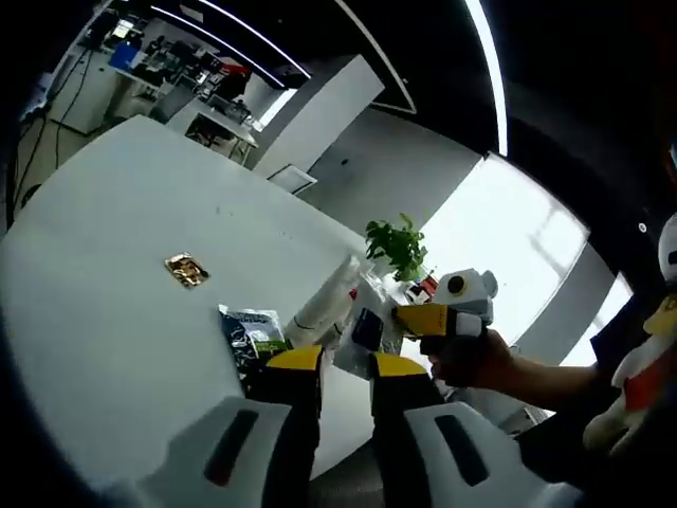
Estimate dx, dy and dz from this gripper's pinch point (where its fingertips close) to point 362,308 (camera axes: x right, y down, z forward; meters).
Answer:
(0.014, -0.017, 0.008)

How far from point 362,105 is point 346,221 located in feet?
5.81

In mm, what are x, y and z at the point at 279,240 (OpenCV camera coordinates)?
(-189, -37, 653)

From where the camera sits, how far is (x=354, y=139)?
350.9 cm

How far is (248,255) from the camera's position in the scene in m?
0.47

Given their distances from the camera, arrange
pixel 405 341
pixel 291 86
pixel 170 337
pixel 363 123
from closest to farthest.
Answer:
pixel 170 337, pixel 405 341, pixel 363 123, pixel 291 86

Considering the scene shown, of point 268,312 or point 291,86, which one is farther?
point 291,86

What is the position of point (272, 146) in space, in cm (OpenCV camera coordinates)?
(-90.2, -136.3, 253.1)

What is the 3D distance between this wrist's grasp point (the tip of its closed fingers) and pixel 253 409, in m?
0.07

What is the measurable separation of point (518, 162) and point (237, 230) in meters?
3.20

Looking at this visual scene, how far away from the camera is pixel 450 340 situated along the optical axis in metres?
0.17

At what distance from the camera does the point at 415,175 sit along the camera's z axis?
2818 millimetres

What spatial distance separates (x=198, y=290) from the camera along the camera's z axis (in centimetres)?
28.9

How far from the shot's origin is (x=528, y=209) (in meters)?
1.94

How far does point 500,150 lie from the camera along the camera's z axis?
1.91 meters

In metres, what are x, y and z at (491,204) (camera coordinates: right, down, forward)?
(1.803, -0.588, 2.239)

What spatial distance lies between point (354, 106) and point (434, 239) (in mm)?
2141

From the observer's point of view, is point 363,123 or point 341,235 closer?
point 341,235

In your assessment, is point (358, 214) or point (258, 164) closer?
point (258, 164)

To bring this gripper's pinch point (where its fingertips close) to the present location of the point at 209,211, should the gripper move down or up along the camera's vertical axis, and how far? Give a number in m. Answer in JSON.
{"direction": "up", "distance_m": 0.155}

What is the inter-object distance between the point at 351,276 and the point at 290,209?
0.76 meters

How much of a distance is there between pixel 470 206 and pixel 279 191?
229.6 cm

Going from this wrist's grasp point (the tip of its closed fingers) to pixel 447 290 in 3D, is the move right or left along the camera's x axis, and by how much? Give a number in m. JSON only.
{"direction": "right", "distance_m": 0.135}

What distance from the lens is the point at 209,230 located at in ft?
1.40

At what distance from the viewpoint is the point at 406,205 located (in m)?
2.80

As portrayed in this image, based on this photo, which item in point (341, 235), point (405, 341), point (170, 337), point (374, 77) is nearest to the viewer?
point (170, 337)

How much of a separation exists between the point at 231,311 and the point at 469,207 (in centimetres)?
278.8
